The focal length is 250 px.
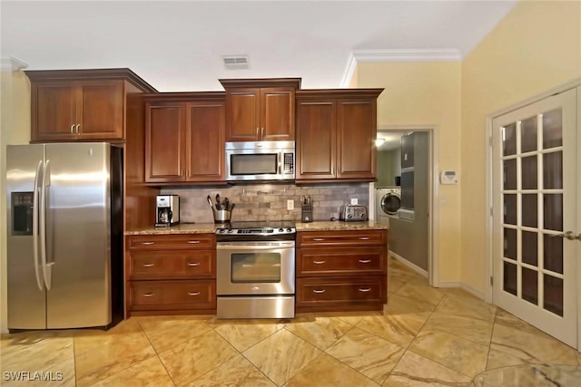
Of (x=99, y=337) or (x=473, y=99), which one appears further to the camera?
(x=473, y=99)

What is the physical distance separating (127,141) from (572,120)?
3937mm

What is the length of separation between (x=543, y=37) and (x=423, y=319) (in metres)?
2.73

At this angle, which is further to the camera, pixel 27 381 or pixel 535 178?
pixel 535 178

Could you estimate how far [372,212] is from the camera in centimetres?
307

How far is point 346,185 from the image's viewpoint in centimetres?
320

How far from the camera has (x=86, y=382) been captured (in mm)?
1725

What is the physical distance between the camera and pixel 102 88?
2545mm

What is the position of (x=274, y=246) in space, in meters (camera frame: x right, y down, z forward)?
(-0.16, 0.53, 2.51)

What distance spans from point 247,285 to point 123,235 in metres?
1.36

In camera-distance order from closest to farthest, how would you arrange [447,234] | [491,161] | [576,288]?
1. [576,288]
2. [491,161]
3. [447,234]

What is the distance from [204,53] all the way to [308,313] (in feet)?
10.5

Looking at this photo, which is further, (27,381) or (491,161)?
(491,161)

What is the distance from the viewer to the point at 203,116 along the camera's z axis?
2.90 metres

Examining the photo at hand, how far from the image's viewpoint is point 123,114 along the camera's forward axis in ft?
8.37

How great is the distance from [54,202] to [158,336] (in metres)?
1.55

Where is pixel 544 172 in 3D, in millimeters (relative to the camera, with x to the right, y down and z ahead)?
(2185, -180, 2141)

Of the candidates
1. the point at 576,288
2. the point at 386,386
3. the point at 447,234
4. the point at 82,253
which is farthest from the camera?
the point at 447,234

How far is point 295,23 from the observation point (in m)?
2.49

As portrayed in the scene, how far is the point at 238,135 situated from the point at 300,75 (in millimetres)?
1482

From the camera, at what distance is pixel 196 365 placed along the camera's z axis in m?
1.87

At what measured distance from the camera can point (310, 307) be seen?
2.56 metres

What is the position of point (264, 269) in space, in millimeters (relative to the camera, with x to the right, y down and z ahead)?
(-264, 778, 2535)
